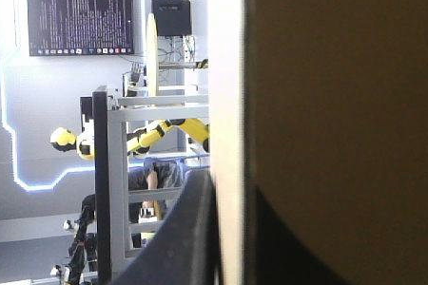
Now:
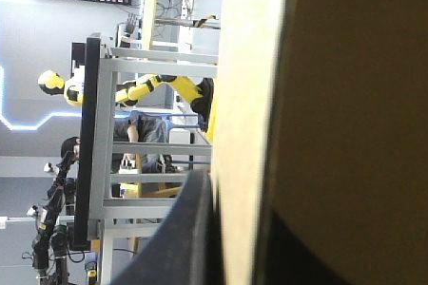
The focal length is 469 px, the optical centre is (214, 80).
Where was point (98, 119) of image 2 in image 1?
[111, 170]
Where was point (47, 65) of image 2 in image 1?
[57, 122]
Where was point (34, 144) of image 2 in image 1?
[52, 203]
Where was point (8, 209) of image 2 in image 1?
[31, 272]
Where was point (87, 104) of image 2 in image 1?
[99, 157]
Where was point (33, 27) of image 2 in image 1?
[41, 86]
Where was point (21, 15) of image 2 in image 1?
[28, 76]
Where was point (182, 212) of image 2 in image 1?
on the gripper
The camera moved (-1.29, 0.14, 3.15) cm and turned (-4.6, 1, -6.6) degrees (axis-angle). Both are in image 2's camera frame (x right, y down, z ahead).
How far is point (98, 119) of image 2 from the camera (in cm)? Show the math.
Match in image 1: (111, 170)
Lens distortion: small
Corrected for the turn = (111, 170) rotated by (4.6, -1, 6.6) degrees = (96, 119)
Disparity in x = 96 - 98 = -2 px, too small to triangulate
Depth ≈ 136.7 cm
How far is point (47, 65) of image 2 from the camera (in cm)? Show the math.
Match in image 1: (57, 122)
Lens distortion: small
Corrected for the turn = (57, 122) rotated by (4.6, -1, 6.6) degrees = (47, 66)
Disparity in y = 66 - 65 = 1 px, too small to triangulate
Depth ≈ 452.3 cm
